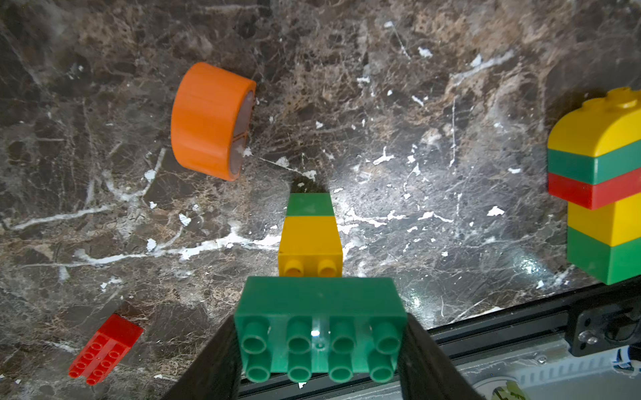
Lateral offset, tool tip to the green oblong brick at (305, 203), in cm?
Roughly 0.8 centimeters to the left.

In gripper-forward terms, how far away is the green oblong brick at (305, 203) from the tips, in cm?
I'd say 7.7 centimeters.

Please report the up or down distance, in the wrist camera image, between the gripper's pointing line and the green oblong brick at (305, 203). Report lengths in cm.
Looks like 1.6 centimeters up.

